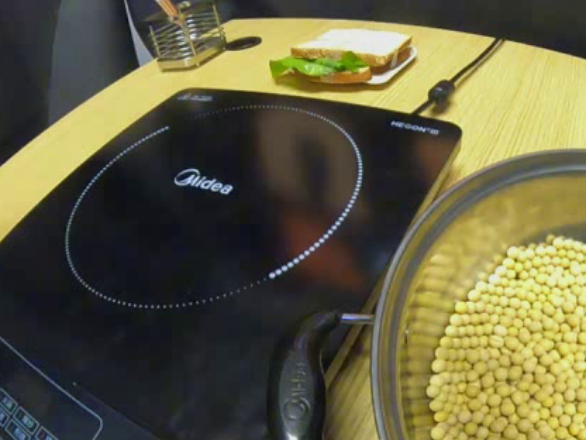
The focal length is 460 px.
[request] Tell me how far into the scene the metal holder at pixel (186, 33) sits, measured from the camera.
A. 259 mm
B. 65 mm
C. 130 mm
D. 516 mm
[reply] D
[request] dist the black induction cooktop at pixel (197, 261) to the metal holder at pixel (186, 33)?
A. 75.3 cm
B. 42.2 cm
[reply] B
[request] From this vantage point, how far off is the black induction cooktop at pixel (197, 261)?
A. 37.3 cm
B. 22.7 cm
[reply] B
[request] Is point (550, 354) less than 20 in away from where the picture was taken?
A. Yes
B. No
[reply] A
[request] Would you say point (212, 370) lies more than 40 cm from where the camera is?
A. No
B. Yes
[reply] A
